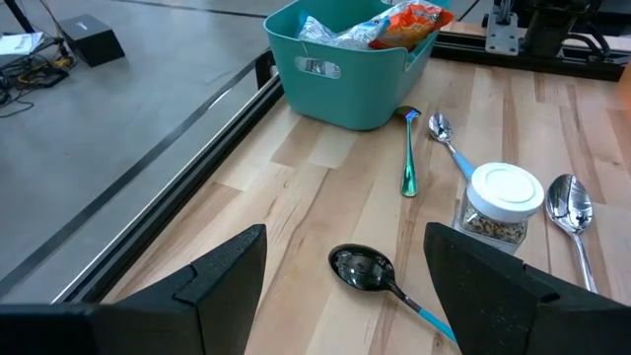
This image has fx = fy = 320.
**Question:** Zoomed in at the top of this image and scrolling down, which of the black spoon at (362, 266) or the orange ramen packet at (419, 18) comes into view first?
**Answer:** the orange ramen packet

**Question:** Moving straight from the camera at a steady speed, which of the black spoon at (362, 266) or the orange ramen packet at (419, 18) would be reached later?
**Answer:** the orange ramen packet

